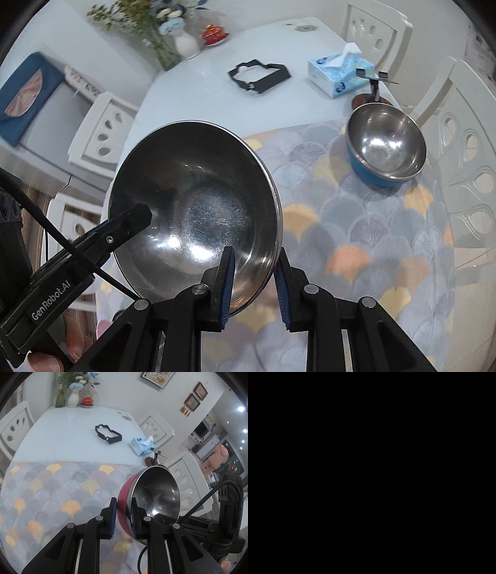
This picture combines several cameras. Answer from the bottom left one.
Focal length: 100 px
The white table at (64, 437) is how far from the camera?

14.0 inches

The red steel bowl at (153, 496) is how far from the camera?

6.9 inches

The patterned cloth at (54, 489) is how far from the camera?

8.9 inches

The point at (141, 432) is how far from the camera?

25.6 inches

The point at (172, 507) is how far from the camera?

6.1 inches

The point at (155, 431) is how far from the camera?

25.8 inches

